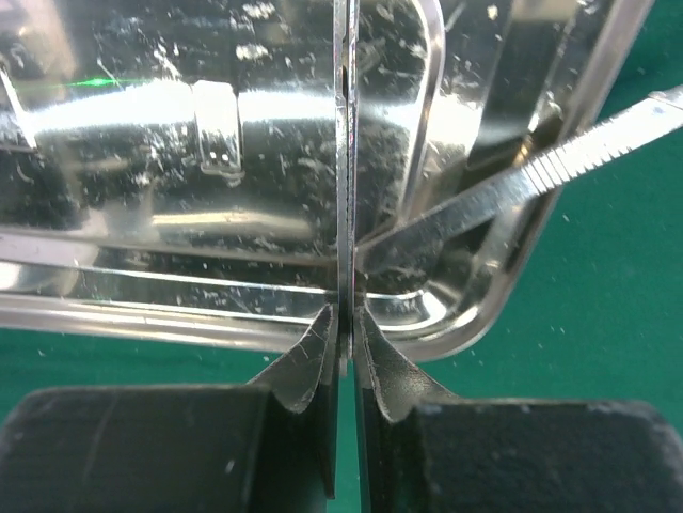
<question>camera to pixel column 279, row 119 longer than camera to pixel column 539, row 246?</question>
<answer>No.</answer>
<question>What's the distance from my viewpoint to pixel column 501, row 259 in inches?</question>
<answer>5.3</answer>
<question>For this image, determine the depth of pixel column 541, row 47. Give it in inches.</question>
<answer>3.9</answer>
